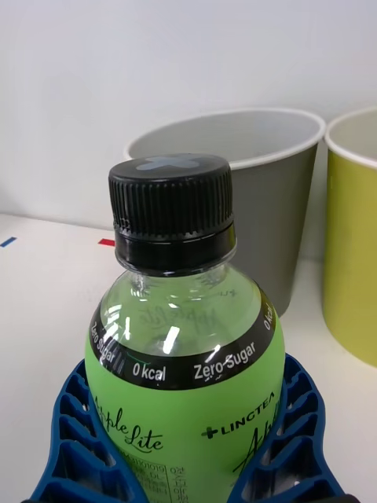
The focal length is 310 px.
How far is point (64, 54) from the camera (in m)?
0.465
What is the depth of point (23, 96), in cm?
54.6
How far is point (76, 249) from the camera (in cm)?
63.1
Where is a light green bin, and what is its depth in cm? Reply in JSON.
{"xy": [353, 260], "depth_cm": 28.3}
